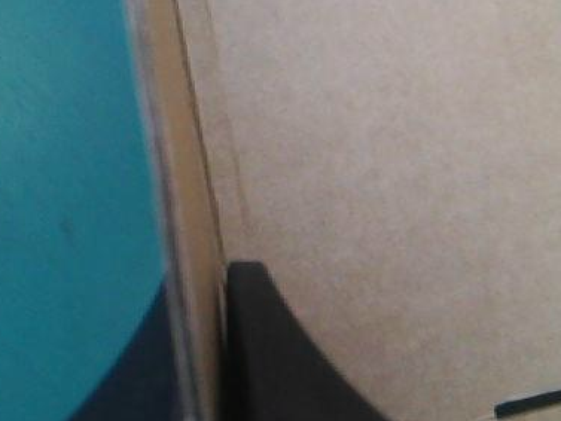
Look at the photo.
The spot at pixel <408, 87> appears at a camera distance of 8.8 in.
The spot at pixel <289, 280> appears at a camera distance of 9.8 in.
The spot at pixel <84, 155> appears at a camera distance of 10.0 in.
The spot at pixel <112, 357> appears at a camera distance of 10.9 in.
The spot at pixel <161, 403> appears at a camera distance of 3.1 in.
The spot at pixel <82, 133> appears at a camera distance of 9.9 in.
